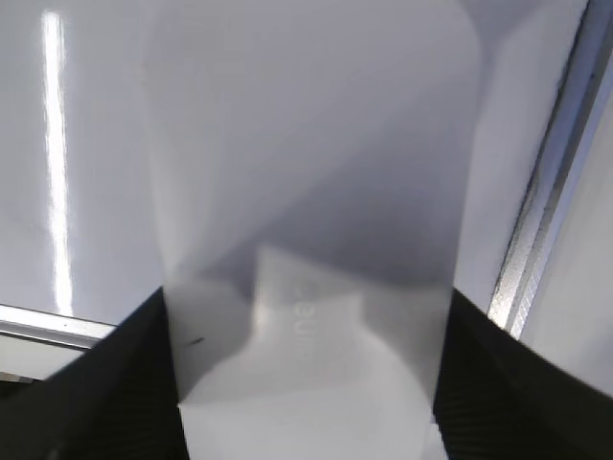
Question: Please report the distance between the lens and the spot at <312, 53>. In cm, please.
Answer: 8.4 cm

Question: The spot at <563, 202> further away than the spot at <364, 281>? Reply YES or NO.
Answer: YES

Question: From where this photo was taken, how far away is the spot at <266, 202> (cm)?
Answer: 9.2 cm

